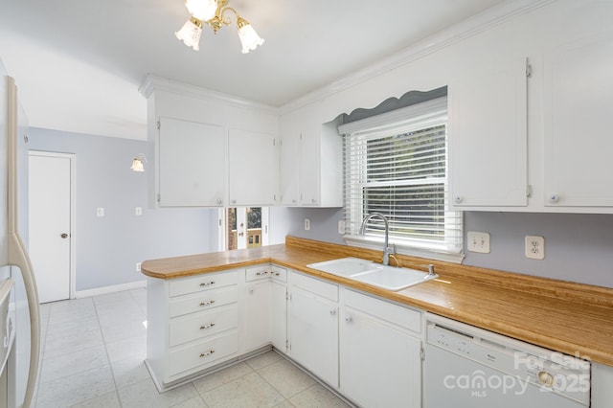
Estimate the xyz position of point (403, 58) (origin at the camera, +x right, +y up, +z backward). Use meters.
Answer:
(0.66, 0.98, -1.97)

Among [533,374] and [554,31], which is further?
[554,31]

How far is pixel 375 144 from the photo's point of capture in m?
2.54

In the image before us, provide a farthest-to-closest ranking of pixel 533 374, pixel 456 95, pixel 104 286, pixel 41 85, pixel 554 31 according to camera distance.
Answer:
pixel 104 286 > pixel 41 85 > pixel 456 95 > pixel 554 31 > pixel 533 374

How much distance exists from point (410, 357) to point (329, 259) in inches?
44.8

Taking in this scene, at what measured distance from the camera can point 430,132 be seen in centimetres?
211

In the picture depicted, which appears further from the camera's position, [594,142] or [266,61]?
[266,61]

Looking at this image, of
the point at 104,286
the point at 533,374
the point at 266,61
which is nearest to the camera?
the point at 533,374

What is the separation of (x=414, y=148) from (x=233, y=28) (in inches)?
59.1

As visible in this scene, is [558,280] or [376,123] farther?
[376,123]

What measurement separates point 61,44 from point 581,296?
3322mm

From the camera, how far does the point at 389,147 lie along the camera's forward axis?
2441 millimetres

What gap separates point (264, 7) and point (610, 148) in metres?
1.72

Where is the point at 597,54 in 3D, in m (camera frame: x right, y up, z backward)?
(1.24, 0.64, -1.24)

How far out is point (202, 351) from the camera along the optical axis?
222 cm

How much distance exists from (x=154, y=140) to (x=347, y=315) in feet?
6.66

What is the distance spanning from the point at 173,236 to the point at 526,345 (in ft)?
16.2

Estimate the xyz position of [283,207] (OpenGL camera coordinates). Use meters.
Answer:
(-0.27, -0.04, -3.36)

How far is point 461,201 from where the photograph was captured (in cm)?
167

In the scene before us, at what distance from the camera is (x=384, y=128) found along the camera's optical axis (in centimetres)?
243

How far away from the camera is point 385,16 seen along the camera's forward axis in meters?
1.61

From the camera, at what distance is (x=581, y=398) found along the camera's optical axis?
3.35 ft

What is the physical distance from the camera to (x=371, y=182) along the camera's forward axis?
2.59 meters
